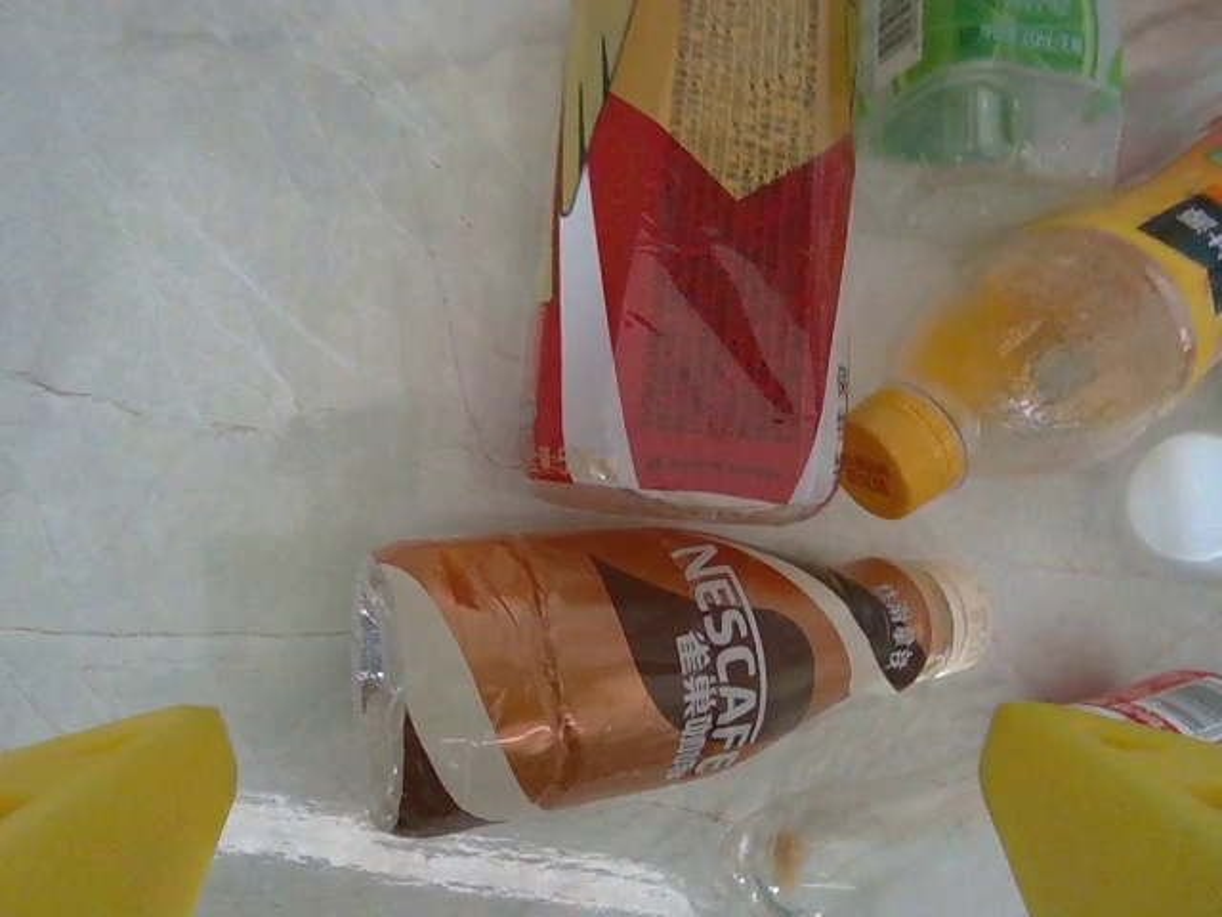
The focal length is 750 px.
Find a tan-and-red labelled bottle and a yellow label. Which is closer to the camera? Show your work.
Tan-and-red labelled bottle: pixel (545, 673), depth: about 13.6 cm
Yellow label: pixel (1169, 218), depth: about 19.1 cm
Compare the depths: 13.6 < 19.1
Closer to the camera: tan-and-red labelled bottle
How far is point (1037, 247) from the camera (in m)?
0.20
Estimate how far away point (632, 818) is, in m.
0.20
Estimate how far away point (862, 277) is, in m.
0.23
